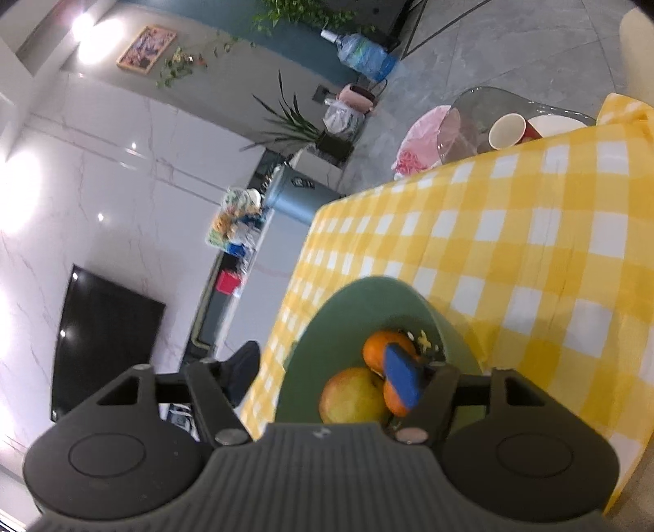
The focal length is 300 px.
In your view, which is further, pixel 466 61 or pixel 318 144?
pixel 318 144

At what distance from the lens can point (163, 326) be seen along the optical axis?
5.791 ft

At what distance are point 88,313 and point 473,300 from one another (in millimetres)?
2042

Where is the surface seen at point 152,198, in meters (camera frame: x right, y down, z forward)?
(-1.068, -0.482, 1.682)

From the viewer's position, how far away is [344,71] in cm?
205.4

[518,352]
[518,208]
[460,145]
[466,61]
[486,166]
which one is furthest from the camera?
[466,61]

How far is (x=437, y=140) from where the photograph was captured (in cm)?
52.9

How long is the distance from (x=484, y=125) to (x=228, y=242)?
1.643 meters

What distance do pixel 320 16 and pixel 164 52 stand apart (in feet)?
3.963

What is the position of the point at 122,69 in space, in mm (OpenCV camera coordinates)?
(-1434, -1476, 1474)

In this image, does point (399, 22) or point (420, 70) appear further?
point (399, 22)

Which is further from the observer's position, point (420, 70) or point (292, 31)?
point (292, 31)

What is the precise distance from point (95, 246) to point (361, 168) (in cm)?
170.8

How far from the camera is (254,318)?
5.690 ft

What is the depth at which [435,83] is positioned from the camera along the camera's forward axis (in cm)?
122.7

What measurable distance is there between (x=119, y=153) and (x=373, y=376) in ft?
6.834

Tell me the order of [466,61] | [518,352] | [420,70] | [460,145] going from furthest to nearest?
[420,70], [466,61], [460,145], [518,352]

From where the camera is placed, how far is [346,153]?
189.0 cm

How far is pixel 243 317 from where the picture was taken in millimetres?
1710

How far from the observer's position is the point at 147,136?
162.2 centimetres

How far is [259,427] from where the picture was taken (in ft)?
1.632

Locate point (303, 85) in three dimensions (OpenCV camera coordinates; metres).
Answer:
(-0.136, -1.401, 1.967)

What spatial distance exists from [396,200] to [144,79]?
2.198m
